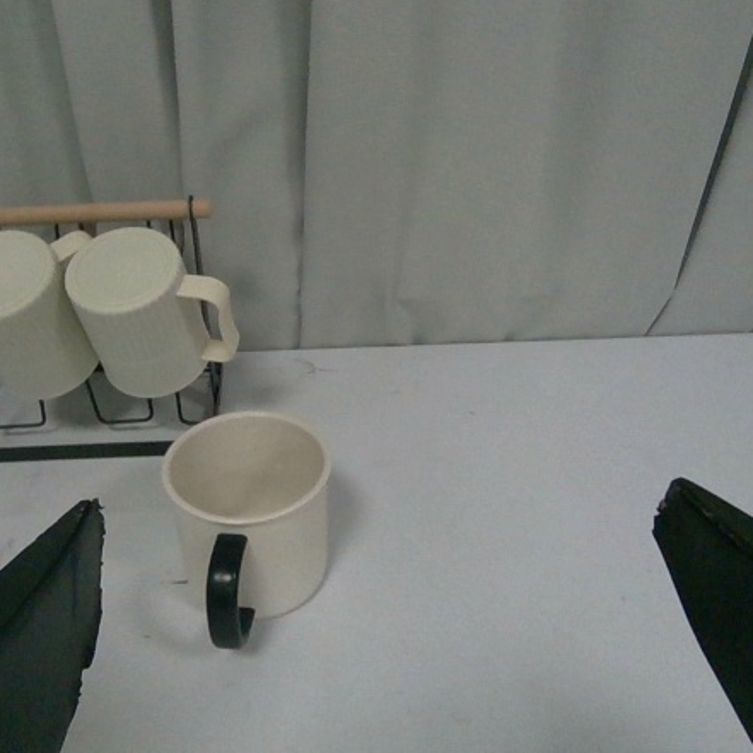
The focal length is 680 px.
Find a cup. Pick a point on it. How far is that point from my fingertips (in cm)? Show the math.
Where the fingertips would meet: pixel (351, 504), depth ≈ 10.0 cm
Cup: pixel (246, 472), depth ≈ 44.0 cm
Forward = object depth − fingertip depth = 44.0 − 10.0 = 34.0 cm
Right of the fingertips ≈ -4.1 cm
Down from the fingertips ≈ 5.5 cm
Straight-line distance = √(forward² + right² + down²) = √(34.0² + (-4.1)² + 5.5²) = 34.7 cm
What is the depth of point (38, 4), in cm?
46.5
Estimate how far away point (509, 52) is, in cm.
47.7
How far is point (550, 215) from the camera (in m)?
0.551
